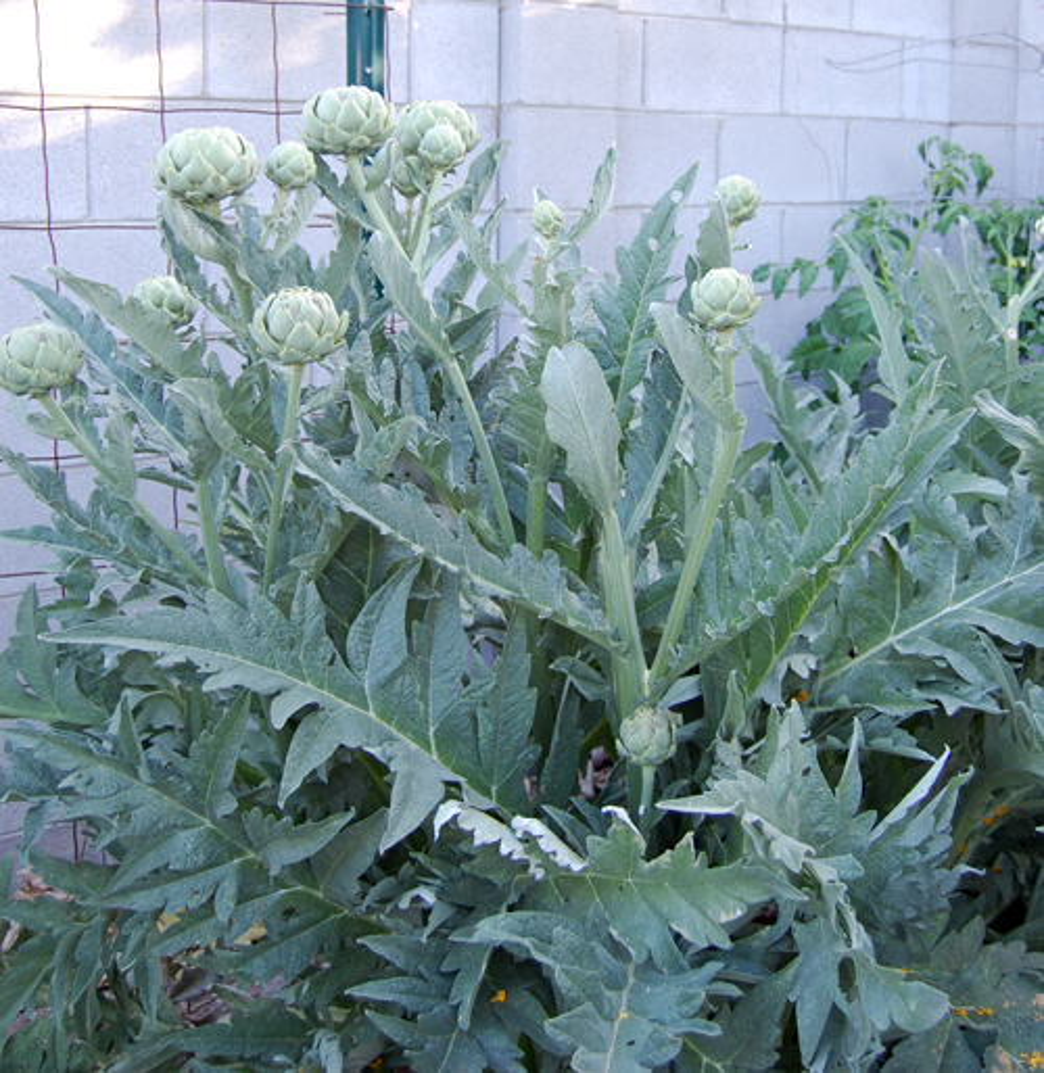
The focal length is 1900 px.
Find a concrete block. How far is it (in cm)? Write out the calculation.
Location: (713, 67)
Opposite edges: (646, 61), (781, 72)
Apparent span = sqrt((781 - 646)^2 + (72 - 61)^2) = 135 px
True span ≈ 34.7 cm
Distance from the camera = focal length * true span / apparent span = 1900 * 34.7 / 135 = 488.4 cm
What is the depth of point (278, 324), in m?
1.85
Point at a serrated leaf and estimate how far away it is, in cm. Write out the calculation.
Location: (583, 422)
Opposite edges: (566, 343), (608, 512)
Apparent span = sqrt((608 - 566)^2 + (512 - 343)^2) = 174 px
True span ≈ 16.9 cm
Distance from the camera = focal length * true span / apparent span = 1900 * 16.9 / 174 = 184.5 cm
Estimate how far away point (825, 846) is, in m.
1.86
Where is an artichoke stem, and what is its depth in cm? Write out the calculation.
Location: (282, 472)
Opposite edges: (266, 593), (299, 366)
Apparent span = sqrt((299 - 266)^2 + (593 - 366)^2) = 229 px
True span ≈ 23.3 cm
Distance from the camera = focal length * true span / apparent span = 1900 * 23.3 / 229 = 193.3 cm
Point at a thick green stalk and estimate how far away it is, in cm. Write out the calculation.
Location: (704, 527)
Opposite edges: (654, 702), (729, 330)
Apparent span = sqrt((729 - 654)^2 + (702 - 330)^2) = 379 px
True span ≈ 37.3 cm
Distance from the camera = focal length * true span / apparent span = 1900 * 37.3 / 379 = 187.0 cm
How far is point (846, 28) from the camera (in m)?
5.19
